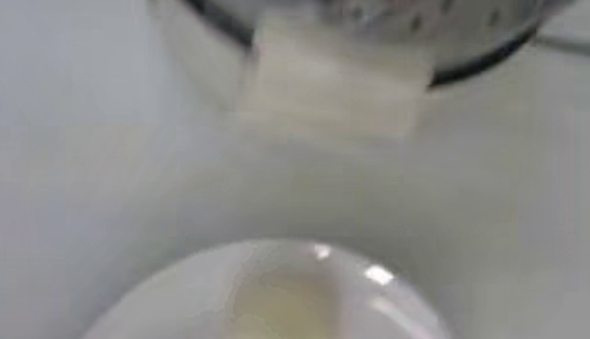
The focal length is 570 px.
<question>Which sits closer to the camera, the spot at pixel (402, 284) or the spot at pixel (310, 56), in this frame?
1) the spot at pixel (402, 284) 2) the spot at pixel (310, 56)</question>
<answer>2</answer>
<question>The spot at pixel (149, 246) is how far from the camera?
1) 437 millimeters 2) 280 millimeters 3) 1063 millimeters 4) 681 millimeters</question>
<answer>1</answer>
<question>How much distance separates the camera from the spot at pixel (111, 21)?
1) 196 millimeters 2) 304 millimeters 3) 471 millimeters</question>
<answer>3</answer>
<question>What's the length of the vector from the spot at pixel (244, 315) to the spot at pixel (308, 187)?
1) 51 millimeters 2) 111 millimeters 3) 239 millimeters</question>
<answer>2</answer>
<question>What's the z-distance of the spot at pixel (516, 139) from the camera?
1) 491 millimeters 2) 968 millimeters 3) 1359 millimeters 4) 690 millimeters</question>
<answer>1</answer>
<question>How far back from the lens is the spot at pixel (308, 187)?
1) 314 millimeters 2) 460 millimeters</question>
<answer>2</answer>
